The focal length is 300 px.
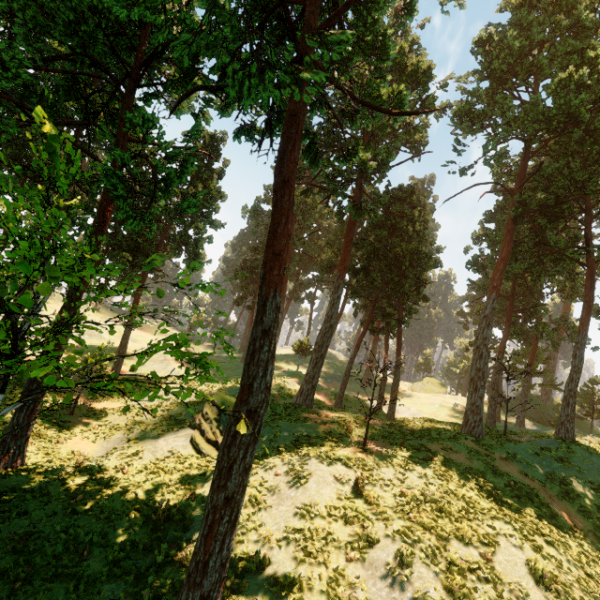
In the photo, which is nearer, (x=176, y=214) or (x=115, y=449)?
(x=115, y=449)

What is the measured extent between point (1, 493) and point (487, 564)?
17745 millimetres

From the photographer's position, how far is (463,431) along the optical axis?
2161cm

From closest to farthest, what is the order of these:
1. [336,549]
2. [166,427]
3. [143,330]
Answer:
[336,549] < [166,427] < [143,330]

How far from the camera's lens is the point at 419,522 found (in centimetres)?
1061

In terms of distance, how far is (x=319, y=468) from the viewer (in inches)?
522

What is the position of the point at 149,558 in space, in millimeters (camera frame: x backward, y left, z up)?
(-9547, 4788, -8219)

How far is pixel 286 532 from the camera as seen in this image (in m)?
10.4

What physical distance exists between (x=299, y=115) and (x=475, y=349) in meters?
21.6

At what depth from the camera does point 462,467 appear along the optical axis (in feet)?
49.0

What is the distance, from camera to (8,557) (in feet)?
29.5

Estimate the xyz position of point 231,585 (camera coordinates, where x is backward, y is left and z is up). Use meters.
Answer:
(-8.74, 2.01, -8.32)

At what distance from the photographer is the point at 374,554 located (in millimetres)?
9648

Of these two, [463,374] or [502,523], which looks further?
[463,374]

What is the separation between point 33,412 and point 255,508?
12059 mm

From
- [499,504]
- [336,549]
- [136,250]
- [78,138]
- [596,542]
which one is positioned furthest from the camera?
[136,250]

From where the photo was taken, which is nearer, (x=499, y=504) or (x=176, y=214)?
(x=499, y=504)

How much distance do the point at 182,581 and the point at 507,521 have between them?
37.8ft

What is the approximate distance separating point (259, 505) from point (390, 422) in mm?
14380

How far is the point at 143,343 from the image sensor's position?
51.7m

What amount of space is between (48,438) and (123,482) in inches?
336

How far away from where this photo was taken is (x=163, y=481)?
42.6ft

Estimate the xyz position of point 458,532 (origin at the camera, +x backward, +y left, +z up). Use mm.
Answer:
(-10258, -5433, -7966)
